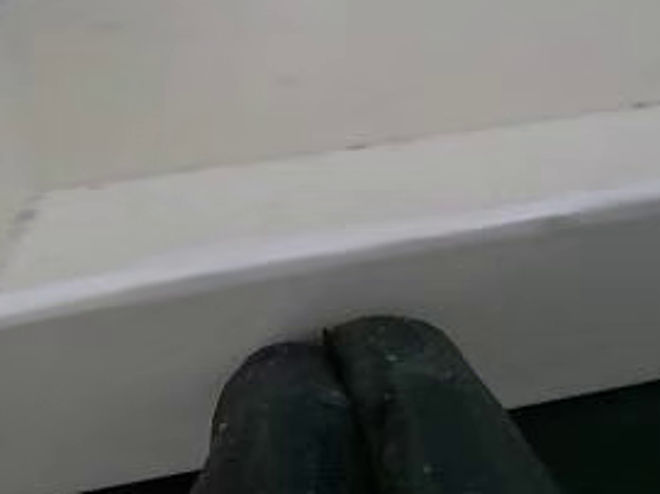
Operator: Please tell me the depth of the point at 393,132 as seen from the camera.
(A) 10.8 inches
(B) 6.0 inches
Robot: B
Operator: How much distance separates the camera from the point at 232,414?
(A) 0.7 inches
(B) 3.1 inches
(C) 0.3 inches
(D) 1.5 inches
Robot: B
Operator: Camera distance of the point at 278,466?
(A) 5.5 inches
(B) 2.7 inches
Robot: B
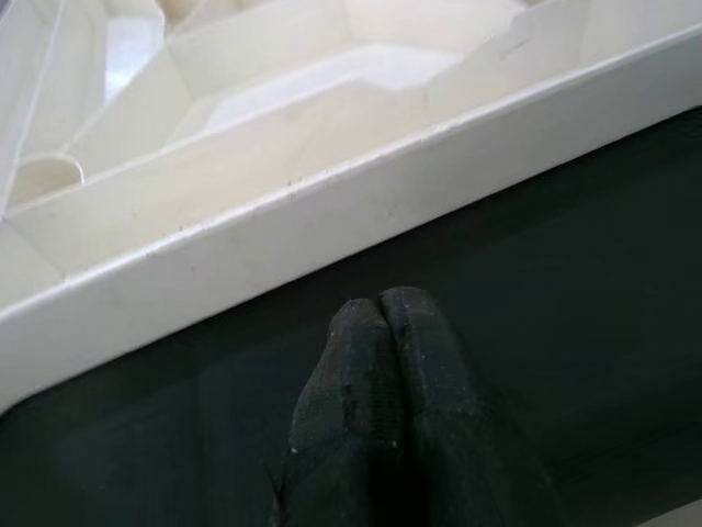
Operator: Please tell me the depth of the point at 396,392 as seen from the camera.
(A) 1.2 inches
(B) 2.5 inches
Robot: B
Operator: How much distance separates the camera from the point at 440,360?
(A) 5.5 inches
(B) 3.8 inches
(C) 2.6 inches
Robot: C
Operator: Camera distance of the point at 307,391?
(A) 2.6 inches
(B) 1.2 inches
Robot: A
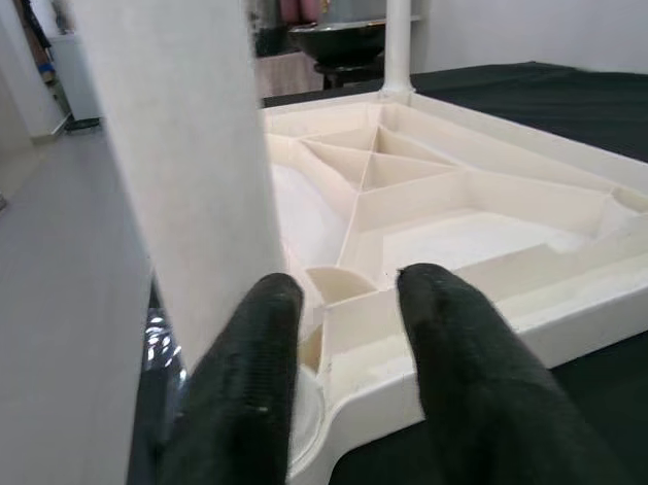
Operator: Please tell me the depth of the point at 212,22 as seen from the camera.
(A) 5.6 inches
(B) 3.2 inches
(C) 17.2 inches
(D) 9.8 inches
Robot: B
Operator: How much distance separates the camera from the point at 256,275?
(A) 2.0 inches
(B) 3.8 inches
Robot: B
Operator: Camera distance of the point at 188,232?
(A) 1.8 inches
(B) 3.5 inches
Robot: B
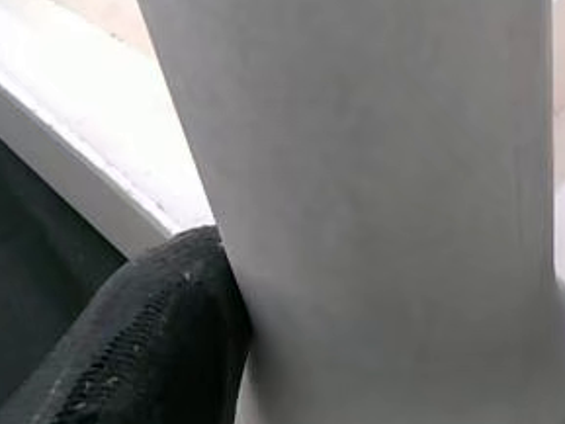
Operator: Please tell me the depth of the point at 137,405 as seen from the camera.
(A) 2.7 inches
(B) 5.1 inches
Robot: A
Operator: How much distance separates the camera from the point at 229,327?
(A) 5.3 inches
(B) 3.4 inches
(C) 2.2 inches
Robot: B
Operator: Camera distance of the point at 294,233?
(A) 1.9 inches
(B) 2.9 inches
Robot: B
